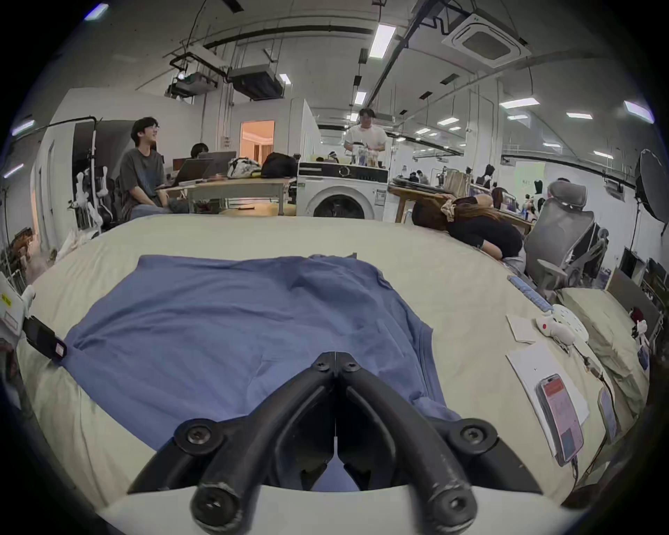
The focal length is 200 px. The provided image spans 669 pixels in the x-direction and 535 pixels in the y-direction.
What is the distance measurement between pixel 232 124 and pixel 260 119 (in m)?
0.920

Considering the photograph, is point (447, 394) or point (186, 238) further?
point (186, 238)

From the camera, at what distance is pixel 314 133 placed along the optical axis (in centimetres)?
644.9

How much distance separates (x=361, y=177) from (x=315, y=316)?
3.546 feet

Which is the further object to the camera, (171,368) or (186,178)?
(186,178)

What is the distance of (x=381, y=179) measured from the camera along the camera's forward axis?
1.159 metres

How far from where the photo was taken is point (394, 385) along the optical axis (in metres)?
0.188

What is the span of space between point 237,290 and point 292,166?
1024 mm

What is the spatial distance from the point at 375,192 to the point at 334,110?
780.3cm

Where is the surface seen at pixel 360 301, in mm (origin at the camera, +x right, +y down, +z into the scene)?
(41, 54, 307)

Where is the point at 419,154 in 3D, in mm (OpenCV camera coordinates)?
(3452, -4592, 6716)

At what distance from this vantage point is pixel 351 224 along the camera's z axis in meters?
0.862

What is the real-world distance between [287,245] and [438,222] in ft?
2.777

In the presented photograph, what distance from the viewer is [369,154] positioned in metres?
1.202

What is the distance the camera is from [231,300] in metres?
0.312

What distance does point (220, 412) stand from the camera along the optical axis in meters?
0.146

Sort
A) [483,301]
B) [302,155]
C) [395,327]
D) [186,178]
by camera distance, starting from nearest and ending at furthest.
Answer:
[395,327] < [483,301] < [186,178] < [302,155]

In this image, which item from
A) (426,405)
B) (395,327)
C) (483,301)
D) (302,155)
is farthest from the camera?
(302,155)

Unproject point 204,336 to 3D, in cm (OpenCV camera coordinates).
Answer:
(-18.5, 9.8, 23.1)

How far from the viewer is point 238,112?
4.340 meters

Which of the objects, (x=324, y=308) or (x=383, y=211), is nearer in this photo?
(x=324, y=308)

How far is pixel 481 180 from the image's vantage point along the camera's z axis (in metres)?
2.933

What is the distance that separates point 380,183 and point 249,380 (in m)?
1.245
